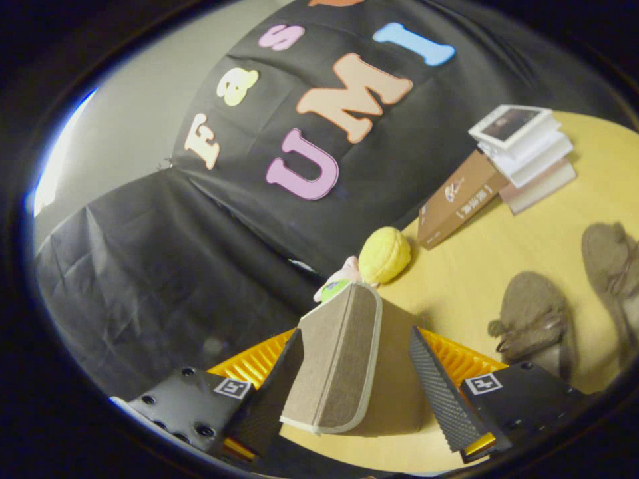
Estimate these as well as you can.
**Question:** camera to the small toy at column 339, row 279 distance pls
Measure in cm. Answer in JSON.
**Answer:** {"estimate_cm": 64.9}

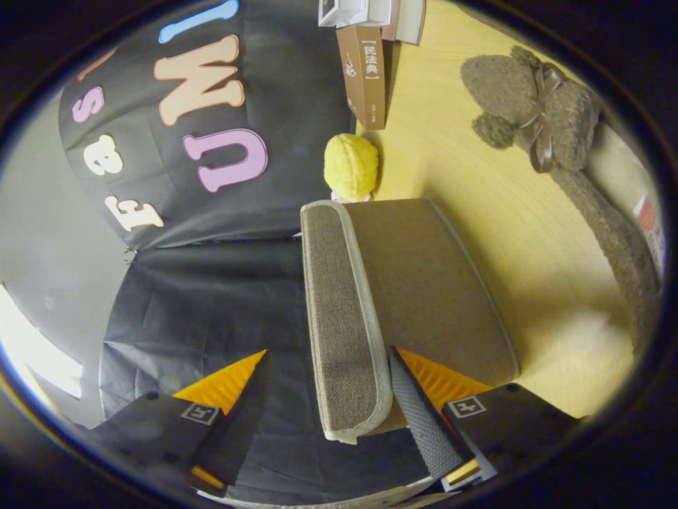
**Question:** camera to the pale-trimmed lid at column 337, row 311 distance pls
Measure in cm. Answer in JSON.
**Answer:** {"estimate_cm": 15.3}

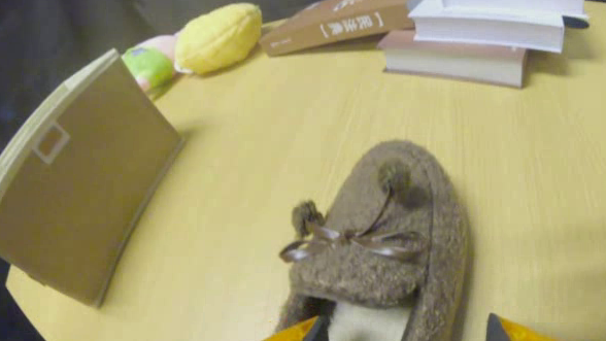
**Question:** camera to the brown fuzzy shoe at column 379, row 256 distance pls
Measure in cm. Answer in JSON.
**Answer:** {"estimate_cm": 15.9}

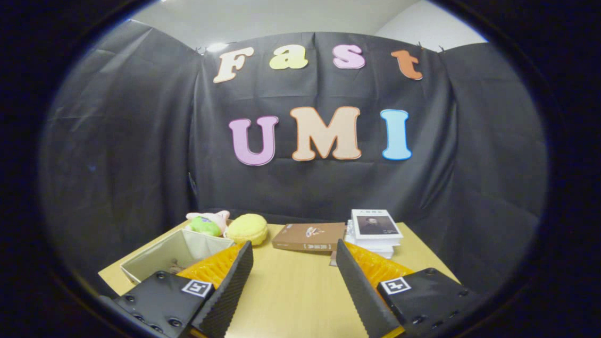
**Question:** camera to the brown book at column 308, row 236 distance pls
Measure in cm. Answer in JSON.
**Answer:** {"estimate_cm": 60.1}

